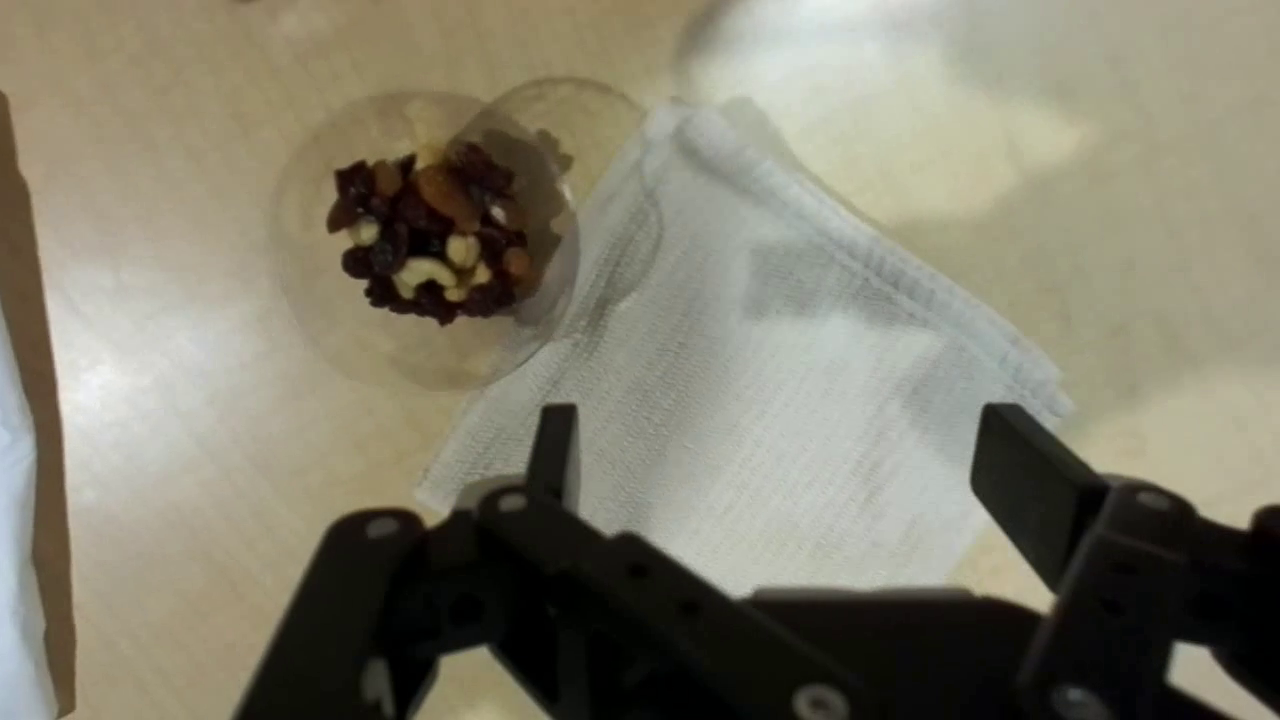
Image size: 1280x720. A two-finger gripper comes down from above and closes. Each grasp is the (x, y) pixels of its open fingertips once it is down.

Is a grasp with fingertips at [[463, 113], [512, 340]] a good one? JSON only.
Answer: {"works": true}

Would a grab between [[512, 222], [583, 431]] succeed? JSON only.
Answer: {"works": false, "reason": "finger_hits_object"}

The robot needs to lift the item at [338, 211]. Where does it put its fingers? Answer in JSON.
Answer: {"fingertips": [[421, 119], [447, 351]]}

